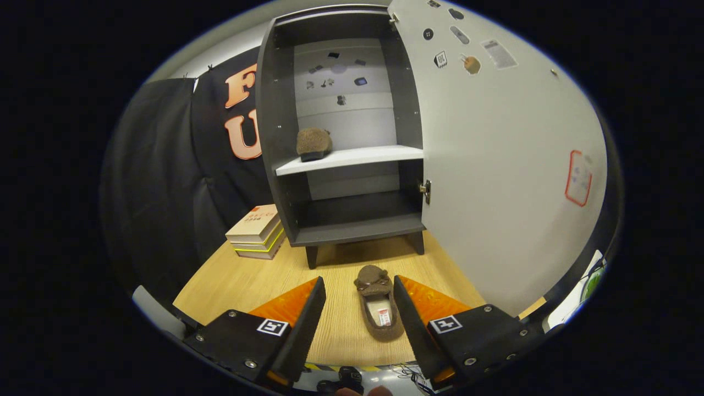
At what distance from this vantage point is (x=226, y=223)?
0.855 m

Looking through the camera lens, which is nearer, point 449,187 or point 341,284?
point 449,187

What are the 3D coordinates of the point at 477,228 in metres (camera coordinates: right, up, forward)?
(0.175, -0.039, 0.219)

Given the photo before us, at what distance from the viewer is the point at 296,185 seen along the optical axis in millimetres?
479

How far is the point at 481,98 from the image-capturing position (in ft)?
0.458

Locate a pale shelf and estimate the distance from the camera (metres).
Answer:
[358, 158], 0.342 metres

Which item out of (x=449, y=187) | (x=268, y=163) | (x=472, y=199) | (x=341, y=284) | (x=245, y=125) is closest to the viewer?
(x=472, y=199)

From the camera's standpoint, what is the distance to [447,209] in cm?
29.9

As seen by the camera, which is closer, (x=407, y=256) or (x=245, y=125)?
(x=407, y=256)

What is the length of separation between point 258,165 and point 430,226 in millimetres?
816

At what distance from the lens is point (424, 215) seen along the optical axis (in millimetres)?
396

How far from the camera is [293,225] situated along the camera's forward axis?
41.4 cm

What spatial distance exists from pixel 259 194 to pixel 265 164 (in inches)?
24.89

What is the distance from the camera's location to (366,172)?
2.001ft

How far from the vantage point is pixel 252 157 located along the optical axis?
0.757 meters

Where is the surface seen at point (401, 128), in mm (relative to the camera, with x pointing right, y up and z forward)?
(140, 276, 506)

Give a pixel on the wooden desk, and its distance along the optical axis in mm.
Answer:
(242,280), 413 mm

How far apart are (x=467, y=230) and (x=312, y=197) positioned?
52.1cm

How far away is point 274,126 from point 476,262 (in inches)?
19.46
